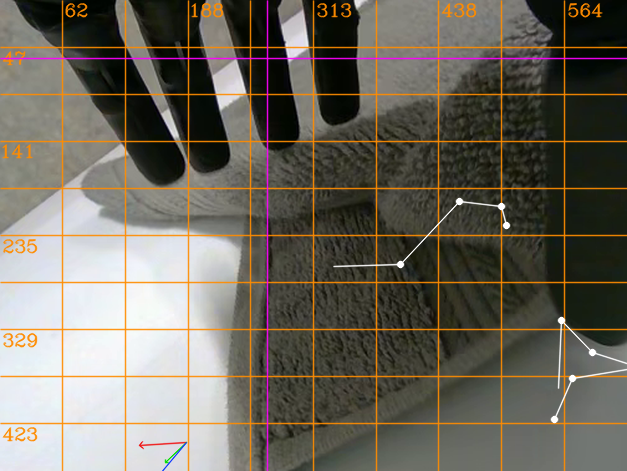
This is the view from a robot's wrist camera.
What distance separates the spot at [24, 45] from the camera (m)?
0.598 m.

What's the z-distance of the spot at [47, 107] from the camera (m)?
0.627 m.

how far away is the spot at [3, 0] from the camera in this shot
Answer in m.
0.580 m.

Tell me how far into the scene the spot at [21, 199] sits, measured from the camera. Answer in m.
0.647 m.

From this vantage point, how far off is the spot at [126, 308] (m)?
0.248 m.

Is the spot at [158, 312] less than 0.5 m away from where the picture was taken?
Yes.

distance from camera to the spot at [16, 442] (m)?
0.209 m.

